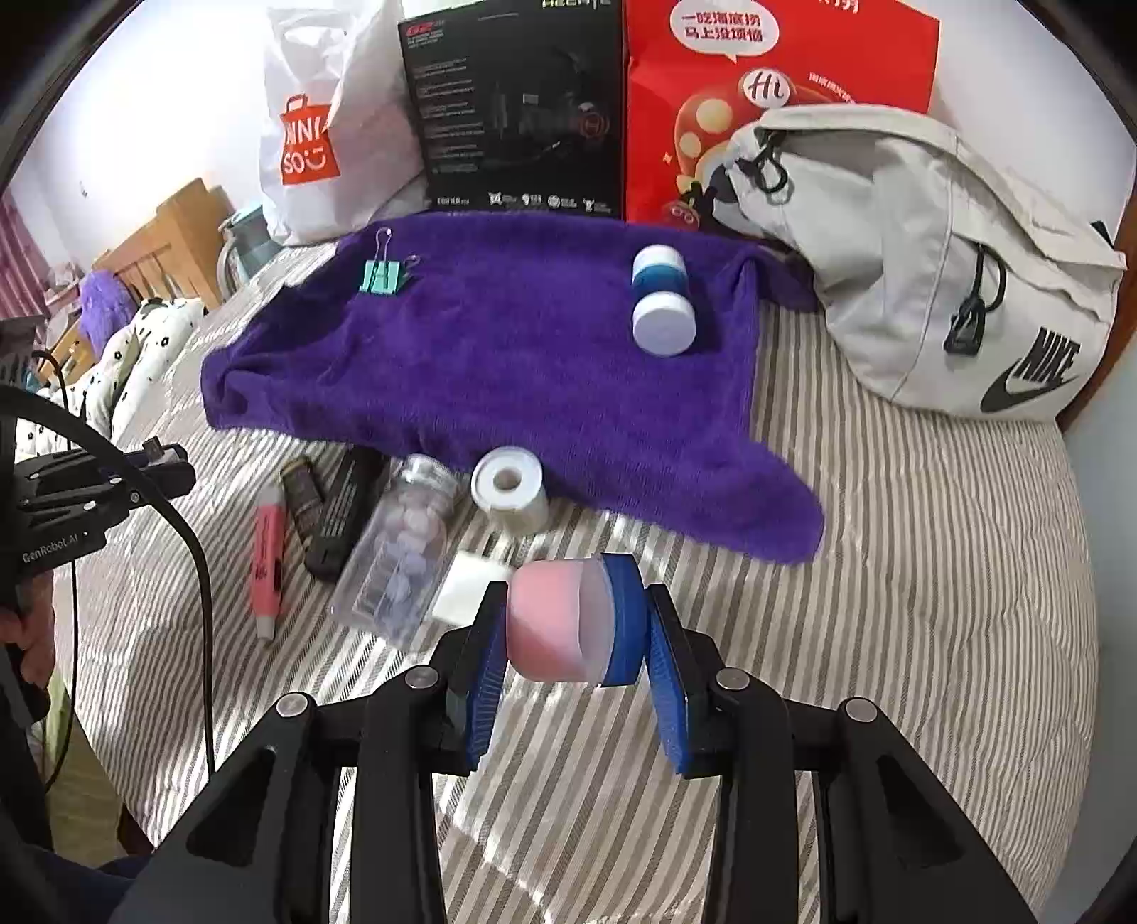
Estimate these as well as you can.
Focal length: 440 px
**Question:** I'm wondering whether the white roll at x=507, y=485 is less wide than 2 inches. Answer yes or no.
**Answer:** Yes

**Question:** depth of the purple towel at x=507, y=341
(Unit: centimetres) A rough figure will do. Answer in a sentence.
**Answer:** Along the camera's viewing axis, the purple towel at x=507, y=341 is 26 centimetres out.

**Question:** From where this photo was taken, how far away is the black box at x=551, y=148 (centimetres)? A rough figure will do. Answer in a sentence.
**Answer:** The z-distance from the camera to the black box at x=551, y=148 is 30 centimetres.

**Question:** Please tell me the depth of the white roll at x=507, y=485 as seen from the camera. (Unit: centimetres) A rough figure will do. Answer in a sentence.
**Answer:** Along the camera's viewing axis, the white roll at x=507, y=485 is 18 centimetres out.

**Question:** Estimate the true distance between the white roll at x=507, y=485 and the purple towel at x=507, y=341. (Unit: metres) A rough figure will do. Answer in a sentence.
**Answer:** Measured point to point, the white roll at x=507, y=485 and the purple towel at x=507, y=341 are 0.12 metres apart.

